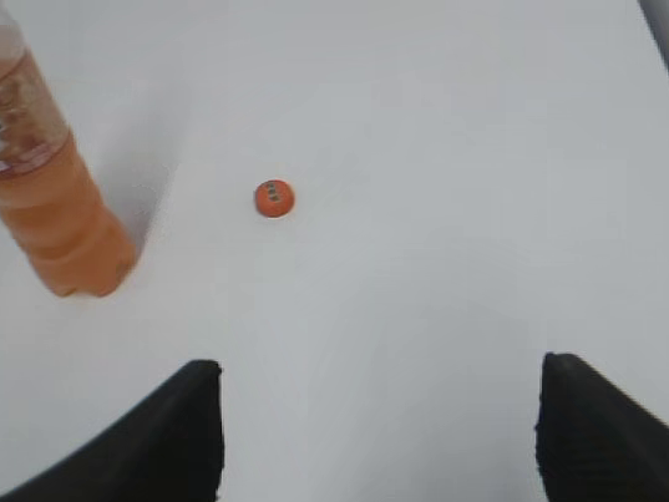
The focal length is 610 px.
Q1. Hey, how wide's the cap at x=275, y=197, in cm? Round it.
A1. About 3cm, judging by the image.

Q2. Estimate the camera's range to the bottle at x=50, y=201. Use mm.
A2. About 362mm from the camera.

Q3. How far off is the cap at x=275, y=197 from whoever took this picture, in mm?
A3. 463mm or so.

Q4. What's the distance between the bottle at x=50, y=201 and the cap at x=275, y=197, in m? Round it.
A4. It comes to 0.15m.

